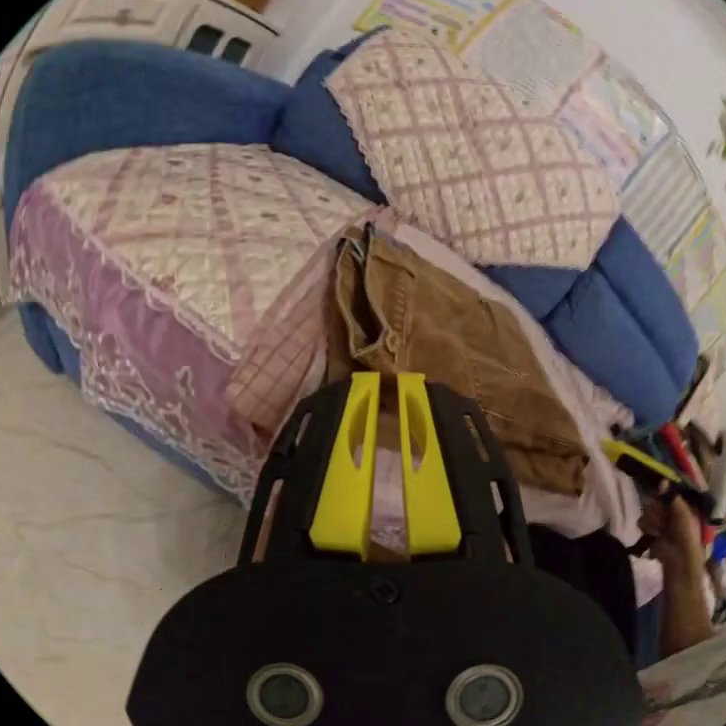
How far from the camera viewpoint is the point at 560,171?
41.19 inches

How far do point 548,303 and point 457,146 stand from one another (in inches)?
38.46

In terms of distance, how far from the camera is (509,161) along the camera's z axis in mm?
1027

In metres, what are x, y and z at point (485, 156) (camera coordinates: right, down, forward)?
(0.533, -0.958, 1.019)

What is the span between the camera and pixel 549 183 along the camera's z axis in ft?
3.496

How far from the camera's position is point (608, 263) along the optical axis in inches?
48.90

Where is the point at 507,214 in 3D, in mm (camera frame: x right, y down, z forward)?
(657, -707, 1110)

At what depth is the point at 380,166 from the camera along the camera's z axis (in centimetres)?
102.6

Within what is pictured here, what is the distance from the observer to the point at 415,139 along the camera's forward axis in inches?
38.60

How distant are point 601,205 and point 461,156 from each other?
92.8 cm

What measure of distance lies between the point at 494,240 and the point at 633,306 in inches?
47.05

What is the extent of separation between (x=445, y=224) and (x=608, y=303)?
1153 mm

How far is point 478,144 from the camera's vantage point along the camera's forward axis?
3.285 feet

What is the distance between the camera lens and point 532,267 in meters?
1.241

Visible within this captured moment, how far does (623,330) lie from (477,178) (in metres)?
1.345

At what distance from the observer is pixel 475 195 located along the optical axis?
1079 mm

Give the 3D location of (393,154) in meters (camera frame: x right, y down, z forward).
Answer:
(0.107, -0.876, 1.001)
